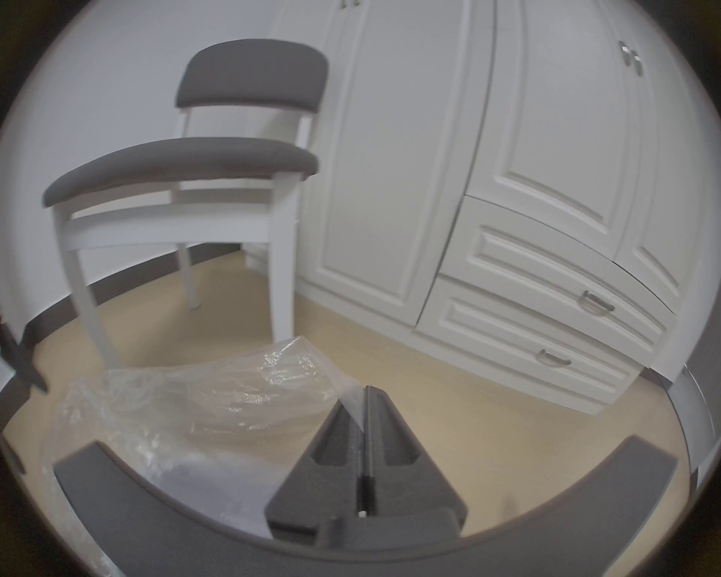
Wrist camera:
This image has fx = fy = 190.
Which is the closer of the two, the surface at <355, 112> or the surface at <450, 140>?
1: the surface at <450, 140> 2: the surface at <355, 112>
1
What's the distance from my viewpoint to the surface at <455, 254>?
1: 406 millimetres 2: 1902 millimetres 3: 879 millimetres 4: 4118 millimetres
1
What's the distance between the surface at <455, 254> and the surface at <438, 390>?
1: 95 millimetres 2: 225 millimetres 3: 347 millimetres 4: 146 millimetres
3
please estimate depth for the surface at <486, 273>
1: 387 millimetres 2: 202 millimetres 3: 106 millimetres 4: 55 millimetres
1
am i right that the surface at <301, 292> is further from camera than the surface at <512, 151>
1: Yes 2: No
1
The surface at <438, 390> is how far from the camera?
1: 218 millimetres 2: 953 millimetres 3: 455 millimetres
3
